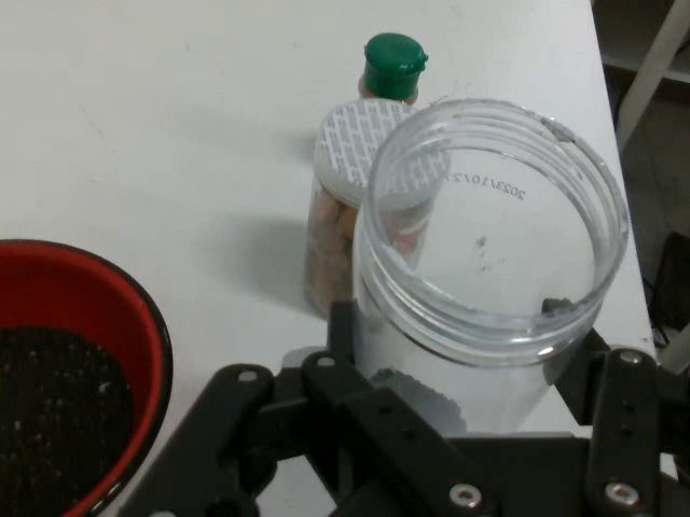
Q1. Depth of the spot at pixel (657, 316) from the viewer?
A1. Around 109 centimeters.

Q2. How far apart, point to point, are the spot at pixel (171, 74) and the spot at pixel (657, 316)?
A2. Around 90 centimeters.

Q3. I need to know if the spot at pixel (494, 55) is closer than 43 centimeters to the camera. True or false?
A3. False.

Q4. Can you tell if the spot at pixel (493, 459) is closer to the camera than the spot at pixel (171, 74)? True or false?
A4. True.

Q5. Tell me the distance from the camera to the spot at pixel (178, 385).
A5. Around 35 centimeters.

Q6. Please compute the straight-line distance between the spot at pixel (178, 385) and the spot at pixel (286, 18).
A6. Around 35 centimeters.

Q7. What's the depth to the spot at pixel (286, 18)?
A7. Around 57 centimeters.

